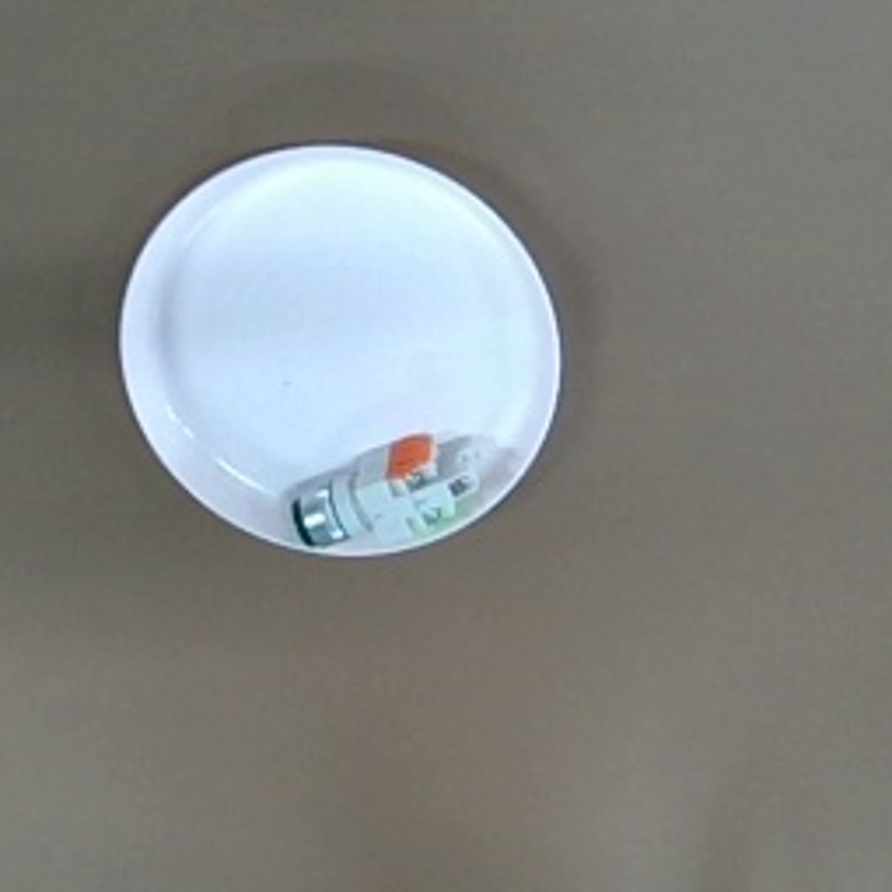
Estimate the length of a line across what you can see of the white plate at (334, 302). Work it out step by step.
True size ≈ 18.3 cm
Opposite edges: (123, 372), (552, 311)
Size in the image = √((552 - 123)² + (372 - 311)²) = 433 px
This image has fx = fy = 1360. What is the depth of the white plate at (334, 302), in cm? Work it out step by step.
Depth = focal length · true size / size in the image = 1360 · 18.3 / 433 = 57.5 cm
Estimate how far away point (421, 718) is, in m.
0.667
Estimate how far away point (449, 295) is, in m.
0.567
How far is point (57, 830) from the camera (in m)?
0.700
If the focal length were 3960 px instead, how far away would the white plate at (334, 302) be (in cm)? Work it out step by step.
Depth = focal length · true size / size in the image = 3960 · 18.3 / 433 = 167.4 cm
